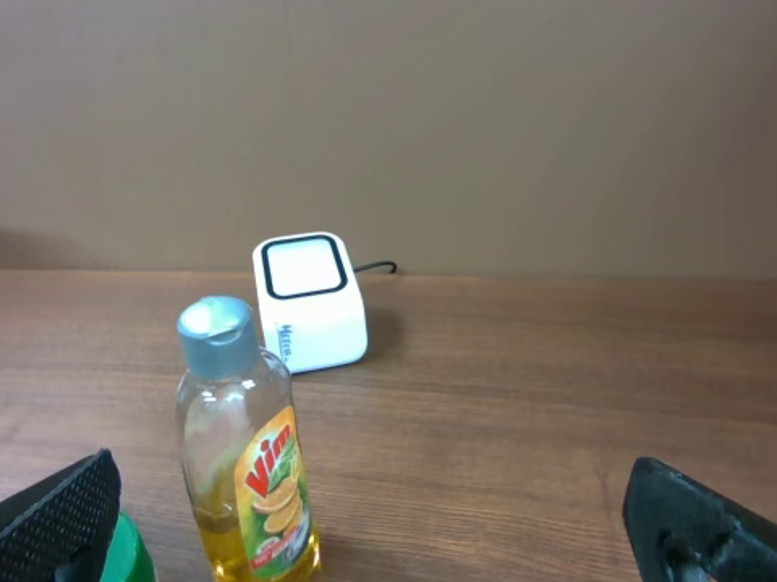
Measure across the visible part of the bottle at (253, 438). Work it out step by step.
Real size: about 5.2 cm
Endpoints: (181, 451), (296, 431)
Apparent size = sqrt((296 - 181)^2 + (451 - 431)^2) = 117 px
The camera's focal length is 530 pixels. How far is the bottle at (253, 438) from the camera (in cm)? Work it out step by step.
Depth = focal length * real size / apparent size = 530 * 5.2 / 117 = 23.6 cm
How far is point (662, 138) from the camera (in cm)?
52.3
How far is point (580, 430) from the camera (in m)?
0.374
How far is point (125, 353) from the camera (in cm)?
51.6
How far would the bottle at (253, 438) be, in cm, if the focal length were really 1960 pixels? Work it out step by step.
Depth = focal length * real size / apparent size = 1960 * 5.2 / 117 = 87.1 cm
